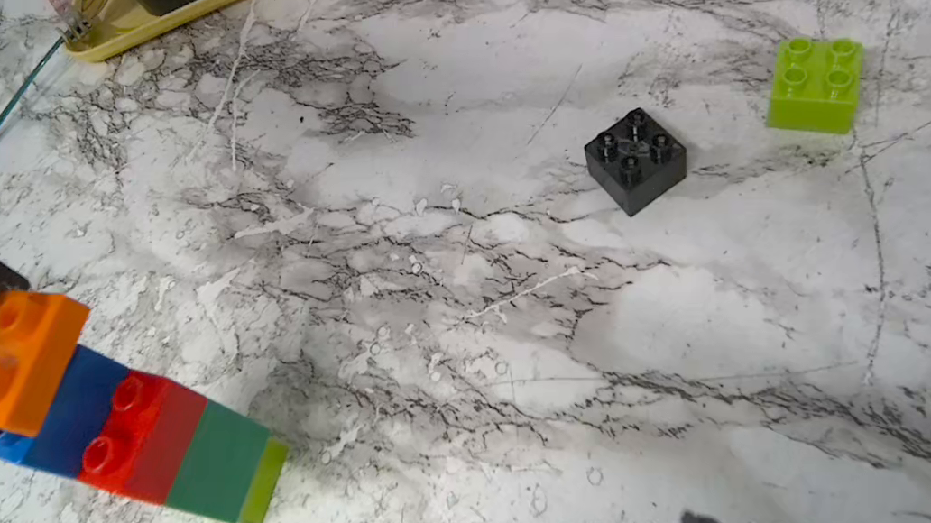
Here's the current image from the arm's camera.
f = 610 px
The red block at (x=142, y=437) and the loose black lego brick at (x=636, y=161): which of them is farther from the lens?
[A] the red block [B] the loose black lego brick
[B] the loose black lego brick
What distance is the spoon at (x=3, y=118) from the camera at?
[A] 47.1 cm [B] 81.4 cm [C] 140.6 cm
[A] 47.1 cm
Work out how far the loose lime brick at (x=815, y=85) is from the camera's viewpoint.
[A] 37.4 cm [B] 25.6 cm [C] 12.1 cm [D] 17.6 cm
[B] 25.6 cm
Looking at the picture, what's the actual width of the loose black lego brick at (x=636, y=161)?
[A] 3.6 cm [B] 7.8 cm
[A] 3.6 cm
